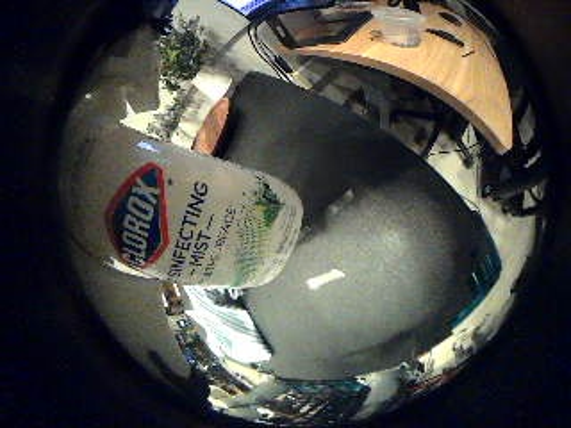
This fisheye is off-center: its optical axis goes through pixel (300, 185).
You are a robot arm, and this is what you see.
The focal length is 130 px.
Q: If you measured straight from pixel (322, 204) to pixel (405, 259) with a ruler, what would you get? A rough figure will do. Spell it out.
A: Twelve centimetres.
Q: Please estimate how far pixel (402, 239) lies from pixel (407, 138). A rough figure will do. Spell it out.
A: Ninety-eight centimetres.
Q: Is pixel (398, 109) nearer to the camera than pixel (281, 102), or the other way round?
A: Pixel (281, 102).
Q: In the actual world, pixel (281, 102) is how far from pixel (398, 109)? A rough figure will do. Spell it out.
A: Ninety-six centimetres.
Q: How far does the camera sit from pixel (405, 259)? A rough figure will do. Spell it out.
A: Eleven centimetres.
Q: Tell me the distance from the viewpoint to pixel (402, 239). A rough figure will do. Spell it out.
A: Eleven centimetres.
Q: depth from camera for pixel (322, 204)
A rough figure will do. Spell it out.
A: Seventeen centimetres.
Q: Give me the difference in range between pixel (407, 138) and pixel (397, 230), the first being farther. A rough figure will do. Spell it out.
A: Sixty-four centimetres.
